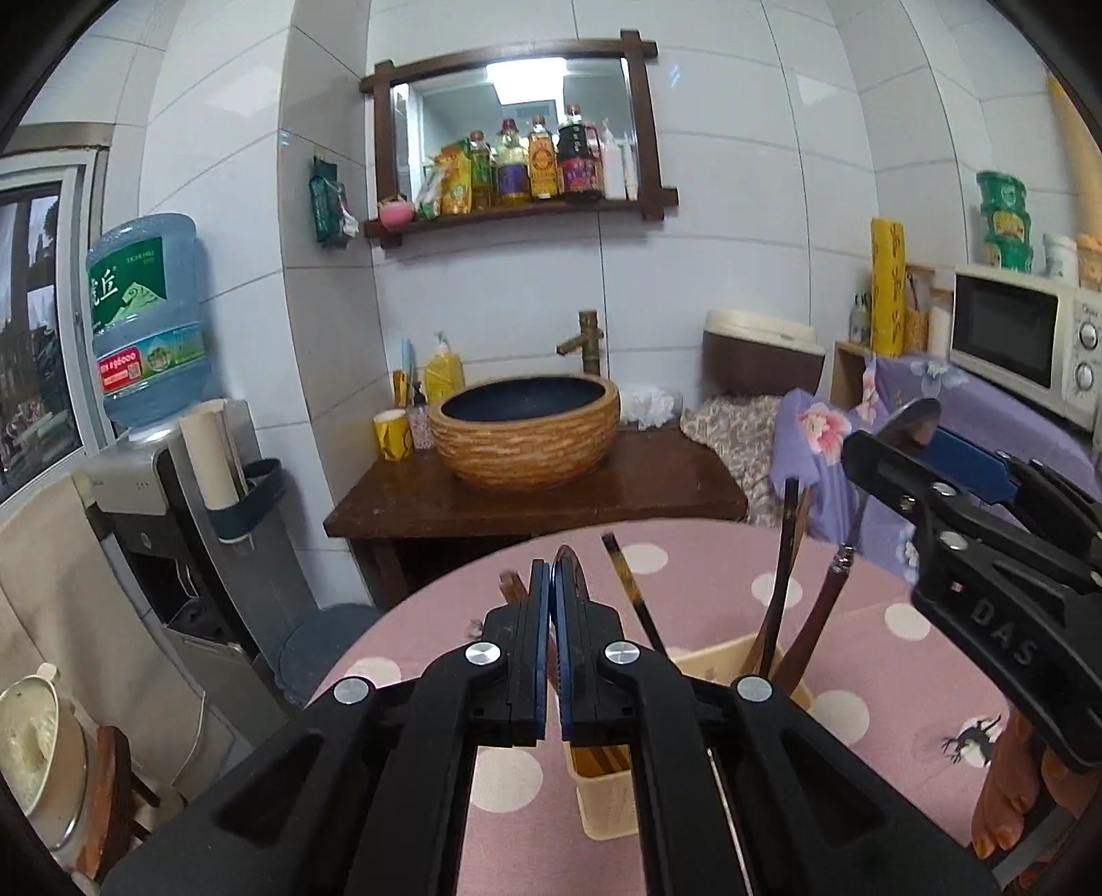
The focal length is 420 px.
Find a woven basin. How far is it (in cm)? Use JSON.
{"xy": [518, 433], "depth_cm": 68.3}
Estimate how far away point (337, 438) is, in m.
0.814
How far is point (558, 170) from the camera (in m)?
0.792
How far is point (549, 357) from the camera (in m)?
1.062
